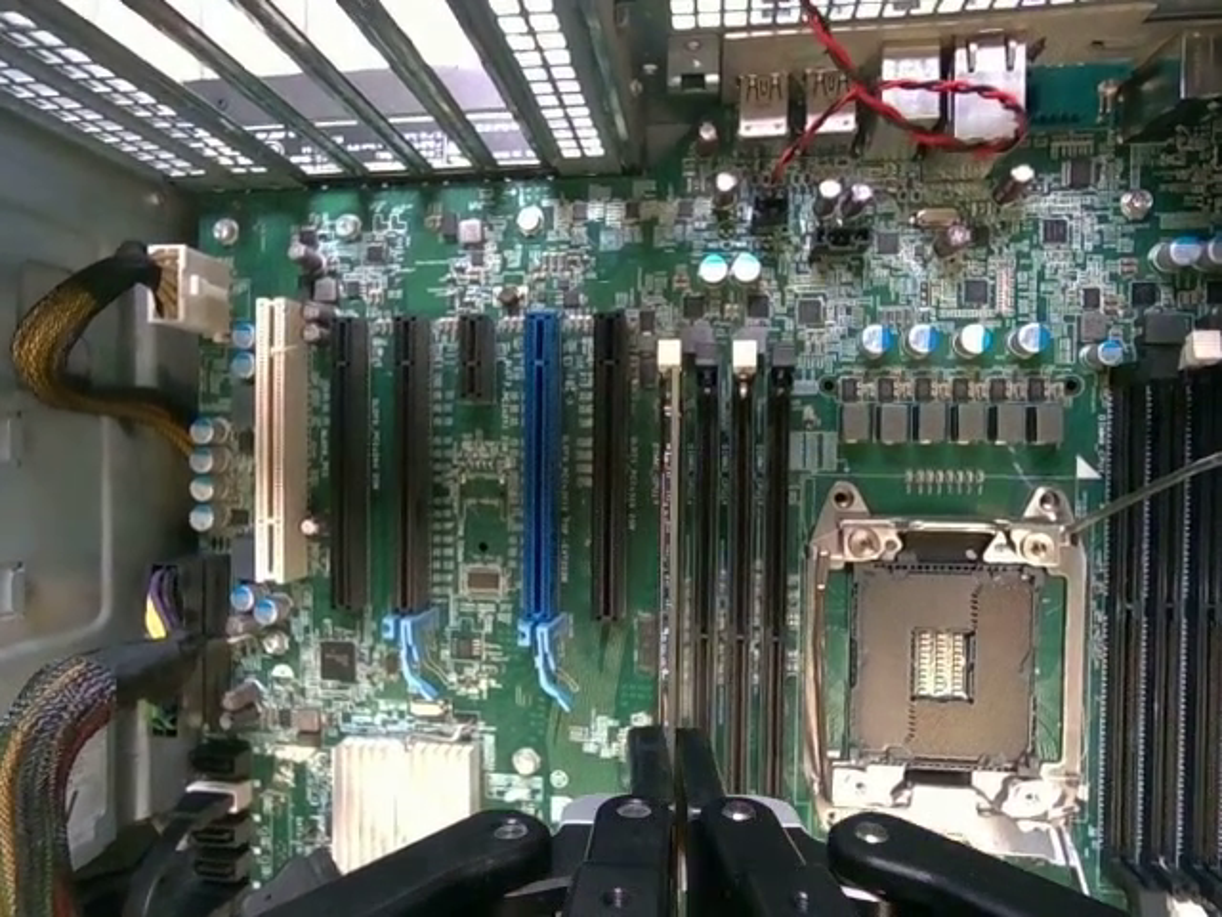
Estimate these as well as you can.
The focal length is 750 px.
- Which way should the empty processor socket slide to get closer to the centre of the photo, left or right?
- Left
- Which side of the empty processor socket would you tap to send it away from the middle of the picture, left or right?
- Left
